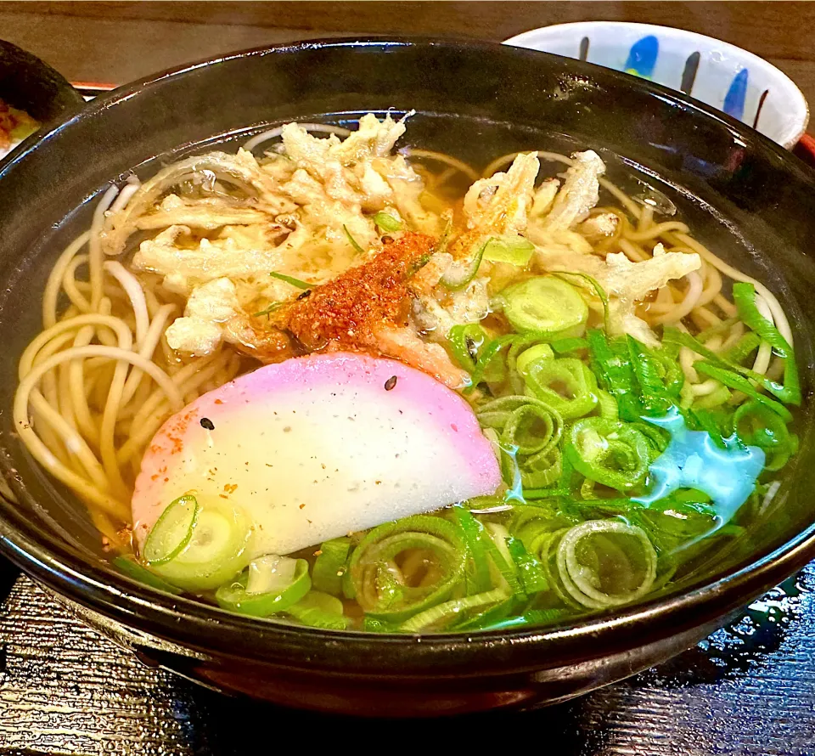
**Question:** I'm wondering how far the white dish with blue pattern at pixel (685,70) is from the hot soba noodle soup at pixel (407,382). Measure in centimeters. Digits only.
**Answer:** 16.1

**Question:** Figure out the length of the hot soba noodle soup at pixel (407,382). Measure in centimeters. Digits only.
**Answer:** 16.0

**Question:** What is the true length of the white dish with blue pattern at pixel (685,70), not its size in pixels? Measure in centimeters. Digits only.
**Answer:** 9.0

**Question:** What's nearer the camera in this picture, the hot soba noodle soup at pixel (407,382) or the white dish with blue pattern at pixel (685,70)?
**Answer:** hot soba noodle soup

